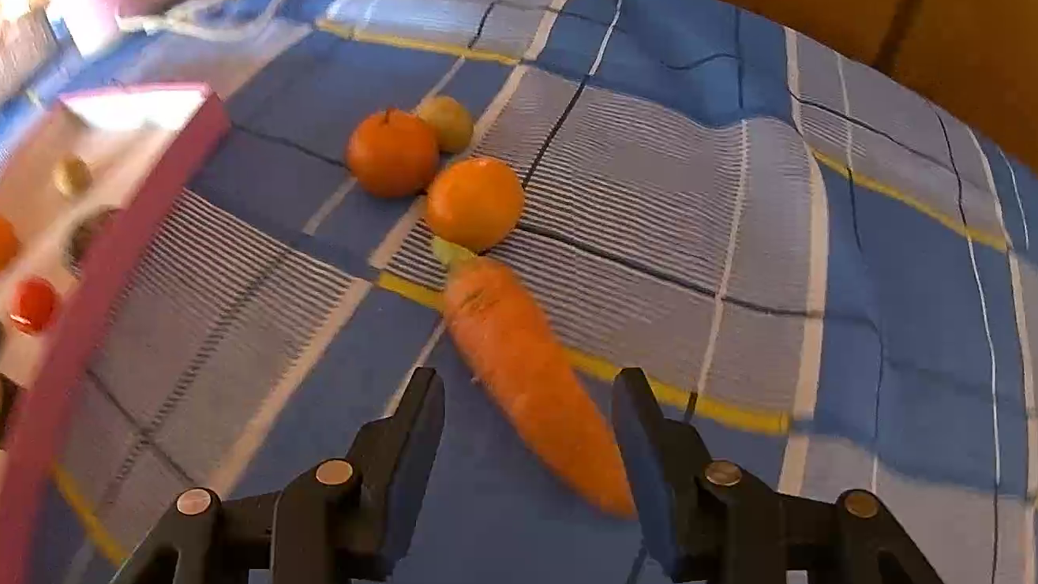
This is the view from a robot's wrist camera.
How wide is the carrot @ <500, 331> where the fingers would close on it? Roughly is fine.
About 25 millimeters.
